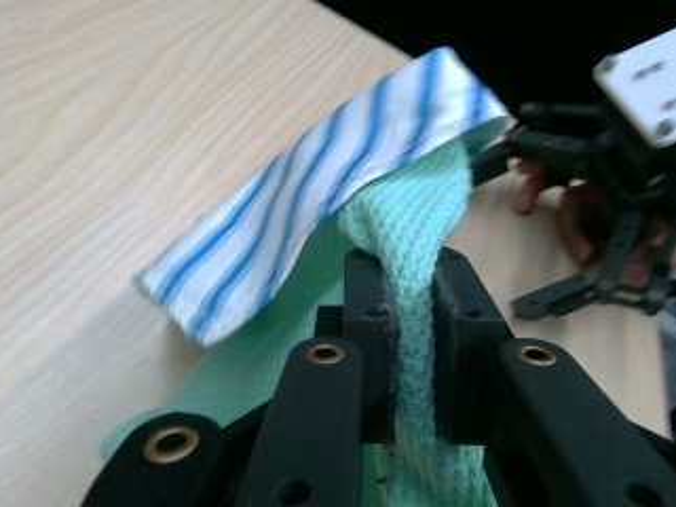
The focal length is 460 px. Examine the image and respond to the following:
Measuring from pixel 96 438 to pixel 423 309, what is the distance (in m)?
0.132

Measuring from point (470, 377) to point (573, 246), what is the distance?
0.868 feet

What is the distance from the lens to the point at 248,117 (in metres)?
0.284

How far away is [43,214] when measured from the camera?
20.3cm

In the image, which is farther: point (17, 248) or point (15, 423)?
point (17, 248)

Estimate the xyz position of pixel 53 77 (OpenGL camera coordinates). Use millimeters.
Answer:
(-152, 94, -252)

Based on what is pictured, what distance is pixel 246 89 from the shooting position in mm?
299

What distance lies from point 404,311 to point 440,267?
1.3 cm

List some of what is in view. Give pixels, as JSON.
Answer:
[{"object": "blue-striped white cloth", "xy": [326, 191]}]

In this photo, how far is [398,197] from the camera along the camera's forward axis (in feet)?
0.352

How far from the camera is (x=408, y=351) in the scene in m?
0.089

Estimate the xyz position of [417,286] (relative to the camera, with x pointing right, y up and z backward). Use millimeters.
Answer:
(16, -7, -92)

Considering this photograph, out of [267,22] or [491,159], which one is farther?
[267,22]

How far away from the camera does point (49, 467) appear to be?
0.498 ft

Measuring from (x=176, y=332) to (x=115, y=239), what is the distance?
5.3 centimetres

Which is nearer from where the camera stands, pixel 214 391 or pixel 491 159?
pixel 214 391

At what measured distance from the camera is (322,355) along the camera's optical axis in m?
0.073

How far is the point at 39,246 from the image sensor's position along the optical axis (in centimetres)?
19.4
